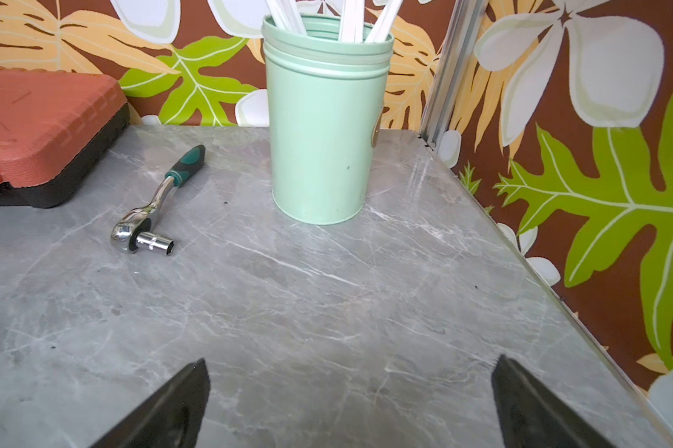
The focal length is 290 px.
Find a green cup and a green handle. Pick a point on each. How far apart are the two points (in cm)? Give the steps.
Green cup: at (327, 77), depth ~ 20.6 cm
Green handle: at (191, 162), depth ~ 31.1 cm
Offset across the image ~ 15.9 cm
Depth offset = 31.1 - 20.6 = 10.5 cm
Straight-line distance = sqrt(offset across the image**2 + depth offset**2) = sqrt(15.9**2 + 10.5**2) = 19.1 cm
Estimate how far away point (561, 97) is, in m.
0.307
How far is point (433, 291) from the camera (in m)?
0.249
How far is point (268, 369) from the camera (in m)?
0.187
